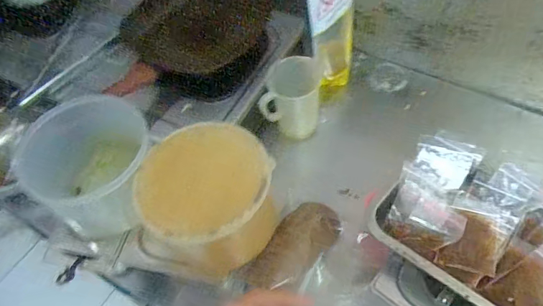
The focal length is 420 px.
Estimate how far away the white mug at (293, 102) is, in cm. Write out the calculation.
Edges: (292, 56), (292, 138)
Physical span ≈ 15.7 cm
Span in pixels = 138 - 56 = 82 px
Distance = focal length × physical span / span in pixels = 420 × 15.7 / 82 = 80.4 cm
